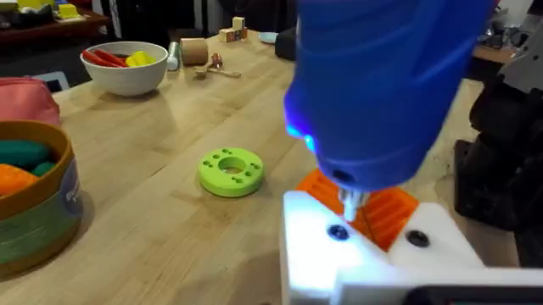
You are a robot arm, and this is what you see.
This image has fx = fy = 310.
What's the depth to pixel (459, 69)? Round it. 7 cm.
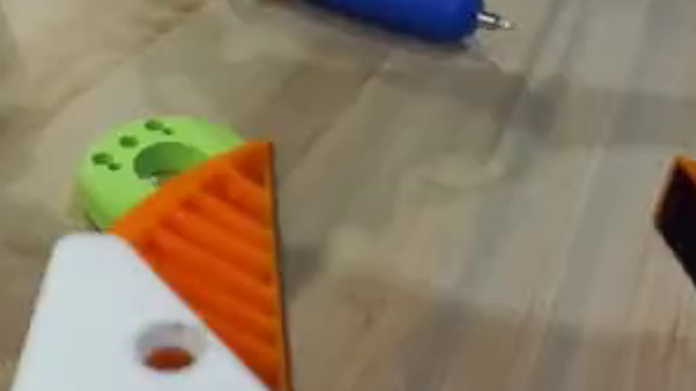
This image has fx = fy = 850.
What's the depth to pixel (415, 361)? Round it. 37 cm.
